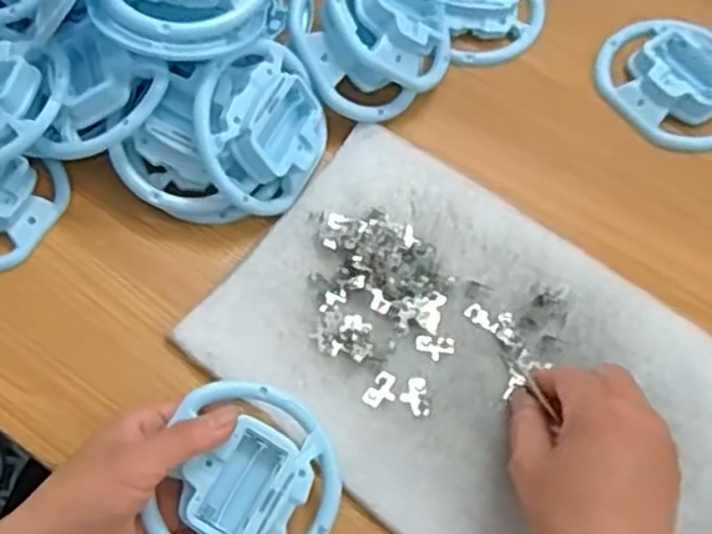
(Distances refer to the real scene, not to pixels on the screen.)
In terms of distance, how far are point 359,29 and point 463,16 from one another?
9.2 cm

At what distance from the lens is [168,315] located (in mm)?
452

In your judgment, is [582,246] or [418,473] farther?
[582,246]

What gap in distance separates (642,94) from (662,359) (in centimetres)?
18.5

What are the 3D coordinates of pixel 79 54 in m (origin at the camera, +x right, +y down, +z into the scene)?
(-0.173, -0.133, 0.466)

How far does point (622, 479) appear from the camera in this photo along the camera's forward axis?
0.373 metres

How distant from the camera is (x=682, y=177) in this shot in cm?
55.3

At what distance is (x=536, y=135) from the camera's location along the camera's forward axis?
55.8cm

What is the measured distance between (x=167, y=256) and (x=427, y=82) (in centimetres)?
21.0

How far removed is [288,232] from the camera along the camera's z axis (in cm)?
48.2

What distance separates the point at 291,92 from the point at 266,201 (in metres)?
0.067

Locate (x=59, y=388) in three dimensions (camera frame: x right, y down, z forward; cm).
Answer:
(-17.0, 6.9, 41.6)

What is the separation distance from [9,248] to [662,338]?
392 mm

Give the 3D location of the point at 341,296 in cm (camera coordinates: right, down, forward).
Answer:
(-1.2, 1.8, 46.9)

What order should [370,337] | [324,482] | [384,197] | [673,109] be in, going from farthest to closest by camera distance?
1. [673,109]
2. [384,197]
3. [370,337]
4. [324,482]

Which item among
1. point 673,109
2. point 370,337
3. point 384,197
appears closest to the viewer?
point 370,337

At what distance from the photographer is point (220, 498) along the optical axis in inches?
14.87

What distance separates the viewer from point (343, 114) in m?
0.519

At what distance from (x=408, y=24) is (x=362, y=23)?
1.10 inches

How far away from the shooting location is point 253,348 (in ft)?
1.464

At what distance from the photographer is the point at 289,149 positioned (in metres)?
0.477

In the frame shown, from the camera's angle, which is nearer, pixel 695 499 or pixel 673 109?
pixel 695 499
